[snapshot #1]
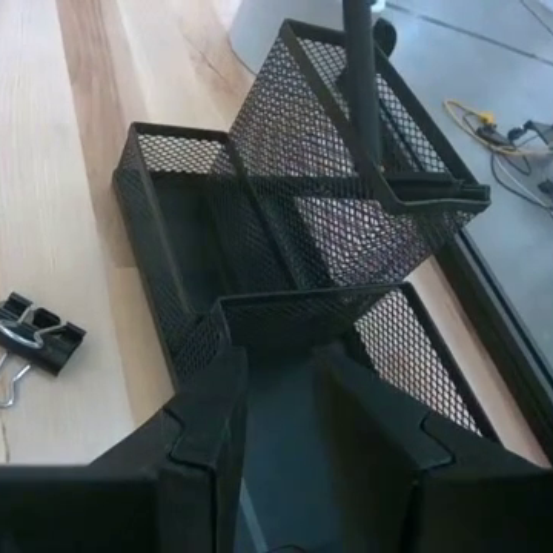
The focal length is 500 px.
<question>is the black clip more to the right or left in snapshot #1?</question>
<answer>left</answer>
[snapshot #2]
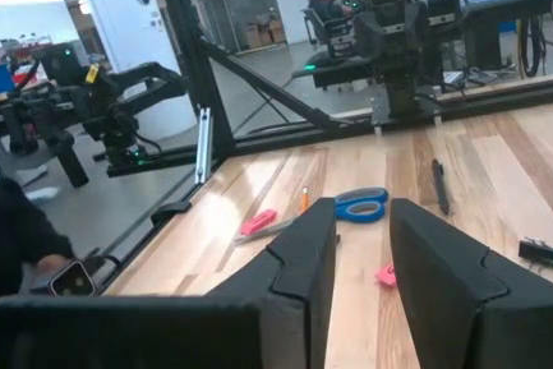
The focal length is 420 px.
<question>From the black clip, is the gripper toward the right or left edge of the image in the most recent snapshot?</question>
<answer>left</answer>
